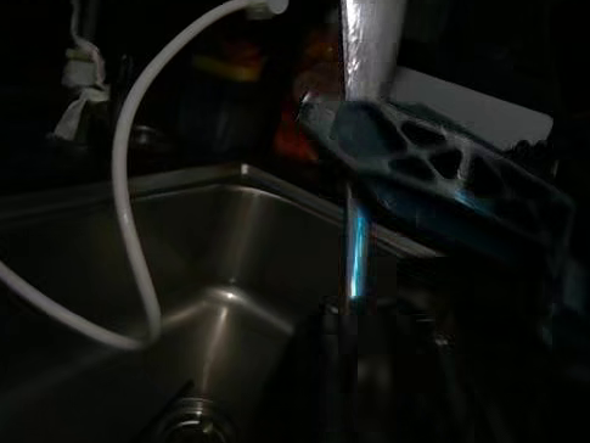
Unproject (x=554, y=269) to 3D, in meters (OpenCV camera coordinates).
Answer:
(0.057, 0.011, 0.105)

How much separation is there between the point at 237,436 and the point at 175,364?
0.11 m

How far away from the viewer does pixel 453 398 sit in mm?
69

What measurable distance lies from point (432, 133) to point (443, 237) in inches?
0.87

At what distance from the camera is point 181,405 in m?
0.53

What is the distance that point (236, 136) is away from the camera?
69.0 cm

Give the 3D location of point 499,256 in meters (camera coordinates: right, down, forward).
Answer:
(0.044, 0.007, 0.104)

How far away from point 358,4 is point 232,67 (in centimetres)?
56.0

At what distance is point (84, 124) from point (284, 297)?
0.33 metres

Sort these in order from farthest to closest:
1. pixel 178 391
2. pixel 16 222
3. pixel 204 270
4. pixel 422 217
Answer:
pixel 204 270 → pixel 178 391 → pixel 16 222 → pixel 422 217

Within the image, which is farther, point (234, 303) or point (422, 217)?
point (234, 303)

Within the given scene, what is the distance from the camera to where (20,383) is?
46.1 centimetres

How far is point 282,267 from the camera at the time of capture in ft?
2.19

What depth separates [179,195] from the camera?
56.1 cm

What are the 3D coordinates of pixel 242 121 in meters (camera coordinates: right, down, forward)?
(-0.073, -0.141, 0.695)

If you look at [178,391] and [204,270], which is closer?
[178,391]

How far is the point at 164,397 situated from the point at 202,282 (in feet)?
0.53

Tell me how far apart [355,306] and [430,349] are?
0.059 ft

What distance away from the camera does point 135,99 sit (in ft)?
1.31

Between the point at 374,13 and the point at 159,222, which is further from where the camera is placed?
the point at 159,222

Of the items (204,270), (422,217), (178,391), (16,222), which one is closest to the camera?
(422,217)

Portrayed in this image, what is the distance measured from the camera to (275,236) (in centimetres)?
66.4

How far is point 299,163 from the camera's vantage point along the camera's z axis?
743 millimetres
